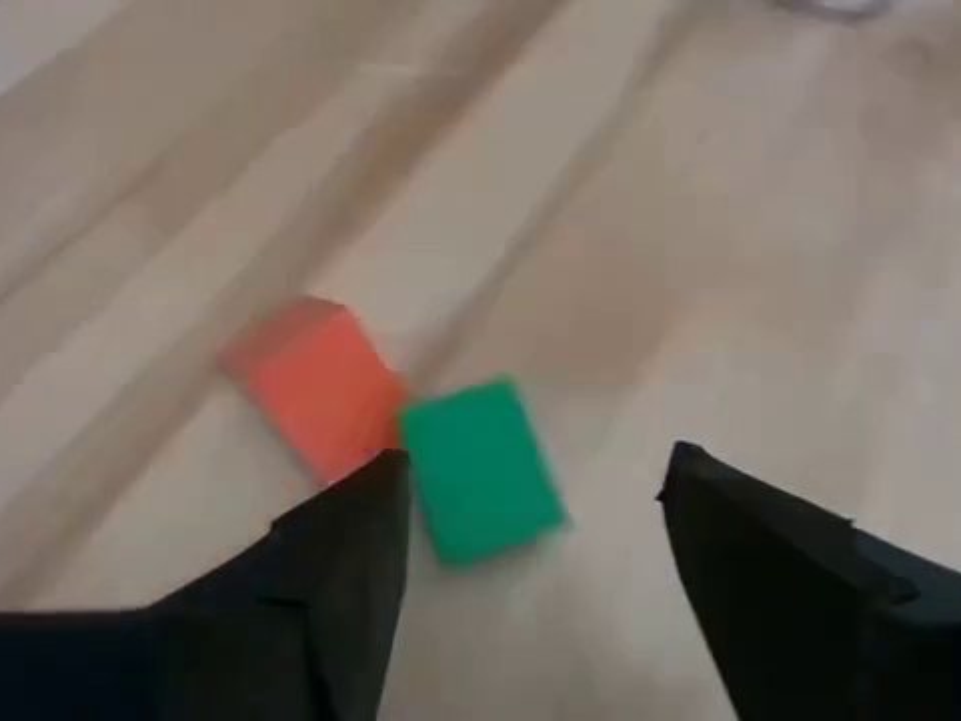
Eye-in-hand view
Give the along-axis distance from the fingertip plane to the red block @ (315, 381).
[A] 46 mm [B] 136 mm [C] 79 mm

A

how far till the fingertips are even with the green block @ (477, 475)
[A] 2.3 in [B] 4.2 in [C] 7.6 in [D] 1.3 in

D

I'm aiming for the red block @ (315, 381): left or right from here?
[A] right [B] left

B

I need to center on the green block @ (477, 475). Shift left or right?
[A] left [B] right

A

